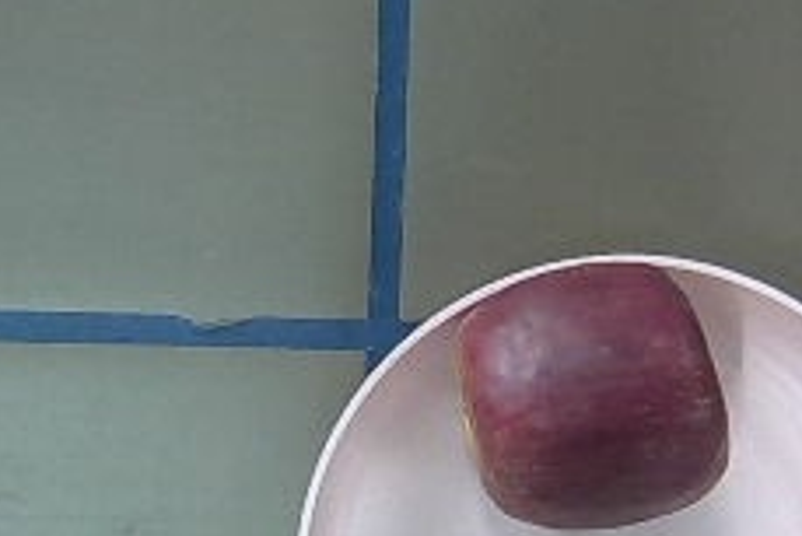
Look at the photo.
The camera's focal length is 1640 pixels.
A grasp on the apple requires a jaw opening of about 6.9 cm.
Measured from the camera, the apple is 44.4 cm away.
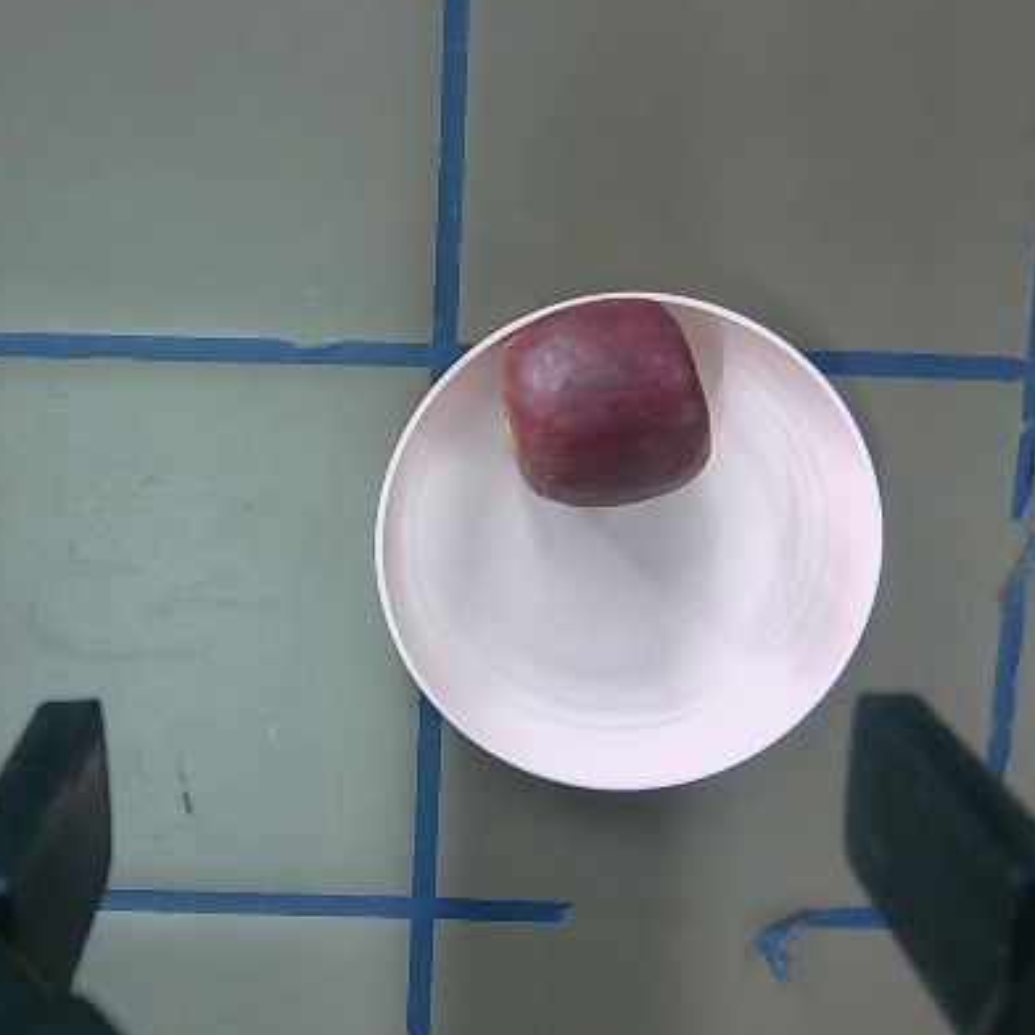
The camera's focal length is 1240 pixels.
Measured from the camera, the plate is 51.1 cm away.
